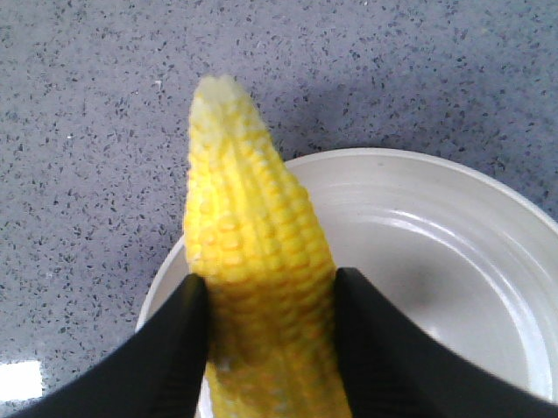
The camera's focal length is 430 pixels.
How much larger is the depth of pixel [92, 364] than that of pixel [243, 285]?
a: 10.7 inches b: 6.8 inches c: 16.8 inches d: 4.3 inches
d: 4.3 inches
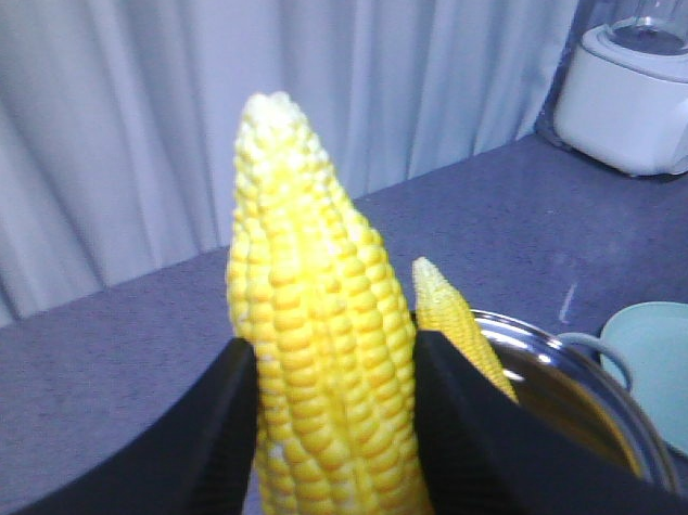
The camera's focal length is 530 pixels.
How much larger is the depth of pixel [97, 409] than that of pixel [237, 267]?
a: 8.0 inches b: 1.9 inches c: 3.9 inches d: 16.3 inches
d: 16.3 inches
